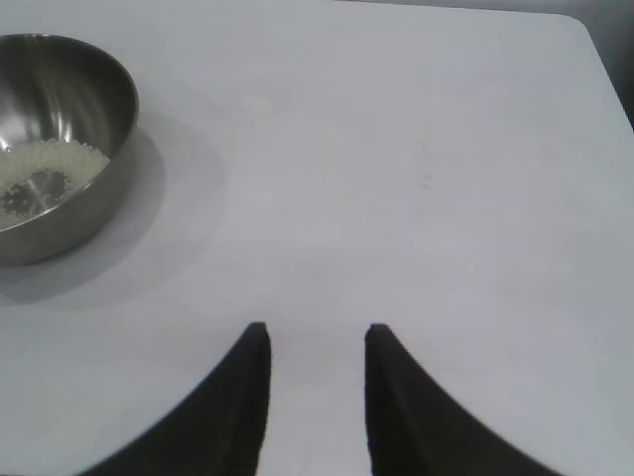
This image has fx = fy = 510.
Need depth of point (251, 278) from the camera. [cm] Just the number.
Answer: 38.1
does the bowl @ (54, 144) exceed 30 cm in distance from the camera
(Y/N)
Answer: Y
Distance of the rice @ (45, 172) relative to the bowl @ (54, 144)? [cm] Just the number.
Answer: 3.1
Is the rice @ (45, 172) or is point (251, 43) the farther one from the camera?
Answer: point (251, 43)
